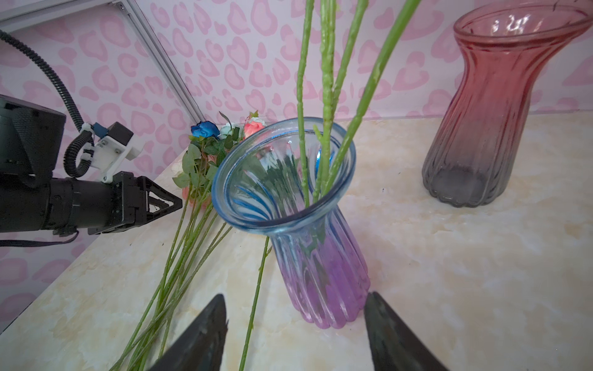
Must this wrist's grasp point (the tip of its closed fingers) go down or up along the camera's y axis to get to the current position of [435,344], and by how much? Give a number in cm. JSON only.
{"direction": "down", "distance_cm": 11.0}

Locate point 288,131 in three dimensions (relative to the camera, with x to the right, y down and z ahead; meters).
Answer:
(-0.006, -0.043, 0.175)

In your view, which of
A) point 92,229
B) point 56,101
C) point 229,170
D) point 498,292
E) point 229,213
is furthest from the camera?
point 56,101

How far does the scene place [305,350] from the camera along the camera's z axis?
253mm

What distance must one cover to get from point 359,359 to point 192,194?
414 mm

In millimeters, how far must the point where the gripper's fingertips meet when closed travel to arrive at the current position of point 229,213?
62

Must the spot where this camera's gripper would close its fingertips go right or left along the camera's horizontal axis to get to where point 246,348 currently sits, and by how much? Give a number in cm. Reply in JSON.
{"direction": "left", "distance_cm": 6.1}

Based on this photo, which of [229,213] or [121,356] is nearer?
[229,213]

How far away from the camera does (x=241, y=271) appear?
34.8 cm

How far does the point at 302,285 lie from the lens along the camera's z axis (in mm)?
190

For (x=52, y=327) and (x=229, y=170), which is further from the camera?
(x=52, y=327)

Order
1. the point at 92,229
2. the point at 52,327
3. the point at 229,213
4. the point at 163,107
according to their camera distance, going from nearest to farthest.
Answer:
the point at 229,213, the point at 92,229, the point at 52,327, the point at 163,107

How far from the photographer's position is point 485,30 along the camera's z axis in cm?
22.5

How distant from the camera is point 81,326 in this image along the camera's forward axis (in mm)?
367

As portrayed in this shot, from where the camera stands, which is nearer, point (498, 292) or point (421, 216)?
point (498, 292)

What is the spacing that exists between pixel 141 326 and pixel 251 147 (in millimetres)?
351

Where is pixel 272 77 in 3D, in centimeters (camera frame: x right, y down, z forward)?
(-6.4, -28.9, 59.0)

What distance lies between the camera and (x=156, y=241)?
45.3 centimetres

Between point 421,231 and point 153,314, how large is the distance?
0.45 m

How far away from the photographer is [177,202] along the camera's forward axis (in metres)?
0.35

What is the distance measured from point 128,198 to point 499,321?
0.46 meters

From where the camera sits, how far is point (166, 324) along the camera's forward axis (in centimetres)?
32.3

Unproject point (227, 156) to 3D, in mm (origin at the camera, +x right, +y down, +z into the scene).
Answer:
(-53, -22, 164)

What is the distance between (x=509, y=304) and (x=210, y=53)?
0.79m

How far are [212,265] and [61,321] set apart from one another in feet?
1.00

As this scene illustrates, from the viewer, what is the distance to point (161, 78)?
70.0cm

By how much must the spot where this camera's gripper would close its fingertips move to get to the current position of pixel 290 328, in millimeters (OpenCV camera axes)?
(-5, 124, 178)
